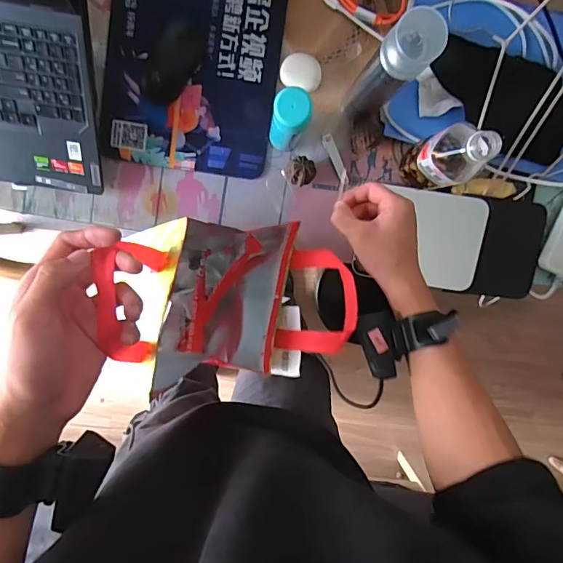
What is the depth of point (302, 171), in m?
0.652
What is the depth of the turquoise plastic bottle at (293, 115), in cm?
58.4
